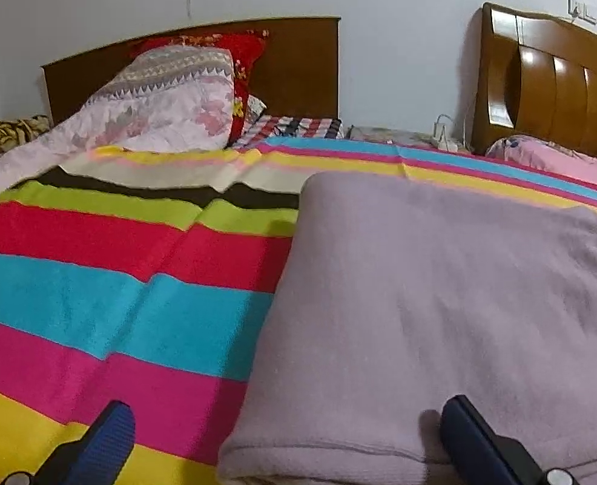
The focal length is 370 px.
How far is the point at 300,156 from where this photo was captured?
44.2 centimetres

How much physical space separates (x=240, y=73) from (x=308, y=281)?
4.299 feet

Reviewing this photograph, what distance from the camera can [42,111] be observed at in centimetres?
163.6

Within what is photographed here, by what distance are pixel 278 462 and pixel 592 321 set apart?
6.28 inches

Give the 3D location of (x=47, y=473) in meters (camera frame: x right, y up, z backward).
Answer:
(-0.058, -0.050, -0.058)

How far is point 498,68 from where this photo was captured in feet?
4.185

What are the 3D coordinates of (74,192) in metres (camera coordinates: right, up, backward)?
(-0.220, 0.057, -0.322)

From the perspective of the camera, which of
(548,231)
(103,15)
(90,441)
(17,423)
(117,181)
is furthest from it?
(103,15)

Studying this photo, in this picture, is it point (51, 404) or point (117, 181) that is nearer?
point (51, 404)

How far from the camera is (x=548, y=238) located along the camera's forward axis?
0.625ft

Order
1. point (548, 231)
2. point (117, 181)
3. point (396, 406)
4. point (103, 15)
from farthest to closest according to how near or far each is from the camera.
point (103, 15) → point (117, 181) → point (548, 231) → point (396, 406)

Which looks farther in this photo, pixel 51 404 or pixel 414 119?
pixel 414 119

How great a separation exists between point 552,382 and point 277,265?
167mm

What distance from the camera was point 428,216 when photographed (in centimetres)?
19.6

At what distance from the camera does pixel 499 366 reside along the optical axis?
0.116 m

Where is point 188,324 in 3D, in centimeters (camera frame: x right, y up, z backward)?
(-5.6, -4.1, -18.2)

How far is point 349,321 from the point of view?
0.131 m

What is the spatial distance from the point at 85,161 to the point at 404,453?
465mm

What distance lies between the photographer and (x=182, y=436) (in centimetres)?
12.5

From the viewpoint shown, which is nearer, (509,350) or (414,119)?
(509,350)

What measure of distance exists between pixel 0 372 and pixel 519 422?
25.2 centimetres

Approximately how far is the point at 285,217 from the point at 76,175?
256mm

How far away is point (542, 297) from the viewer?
5.82 inches
